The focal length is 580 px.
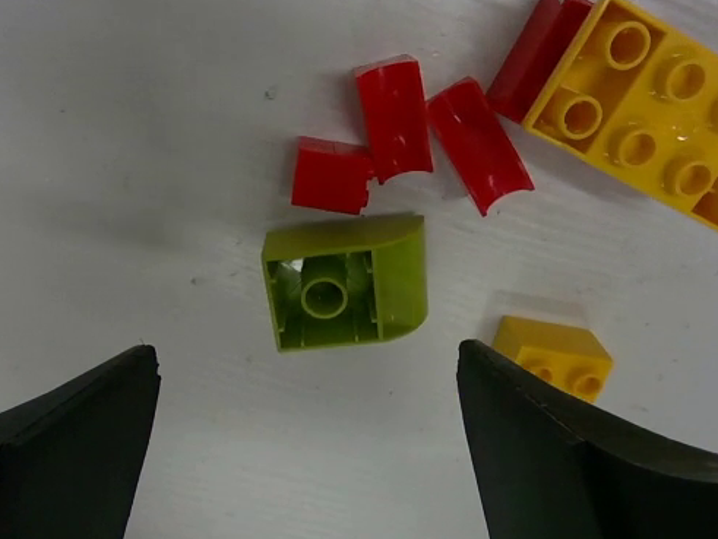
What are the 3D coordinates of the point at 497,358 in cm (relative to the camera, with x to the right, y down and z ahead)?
(3.0, 2.0, 12.8)

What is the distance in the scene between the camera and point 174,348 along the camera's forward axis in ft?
0.632

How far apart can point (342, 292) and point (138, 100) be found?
0.257ft

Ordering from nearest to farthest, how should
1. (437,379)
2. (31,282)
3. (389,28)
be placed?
(389,28), (31,282), (437,379)

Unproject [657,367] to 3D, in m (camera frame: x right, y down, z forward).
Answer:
(0.105, 0.035, 0.208)

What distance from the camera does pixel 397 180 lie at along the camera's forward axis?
0.567 feet

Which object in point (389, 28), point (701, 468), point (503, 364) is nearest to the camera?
point (701, 468)

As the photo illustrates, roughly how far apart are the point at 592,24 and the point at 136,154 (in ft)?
0.398

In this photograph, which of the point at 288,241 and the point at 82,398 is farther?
the point at 288,241

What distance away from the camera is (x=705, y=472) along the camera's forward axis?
0.219ft

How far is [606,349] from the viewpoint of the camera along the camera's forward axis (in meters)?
0.190

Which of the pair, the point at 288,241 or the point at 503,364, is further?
the point at 288,241

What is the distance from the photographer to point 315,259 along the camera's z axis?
0.164 metres

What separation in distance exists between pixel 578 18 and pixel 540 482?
0.105 metres

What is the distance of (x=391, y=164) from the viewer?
16.2 centimetres

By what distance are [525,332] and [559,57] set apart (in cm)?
8.6

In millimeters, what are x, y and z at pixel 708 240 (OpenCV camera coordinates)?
(111, -9, 188)

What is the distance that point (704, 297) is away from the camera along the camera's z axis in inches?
7.77

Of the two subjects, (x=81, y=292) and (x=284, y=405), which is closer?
(x=81, y=292)

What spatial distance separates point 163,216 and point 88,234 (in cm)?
2.4

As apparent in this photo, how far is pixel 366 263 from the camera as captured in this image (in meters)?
0.163

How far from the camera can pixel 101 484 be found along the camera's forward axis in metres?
0.108

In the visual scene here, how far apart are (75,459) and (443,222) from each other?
0.122 meters
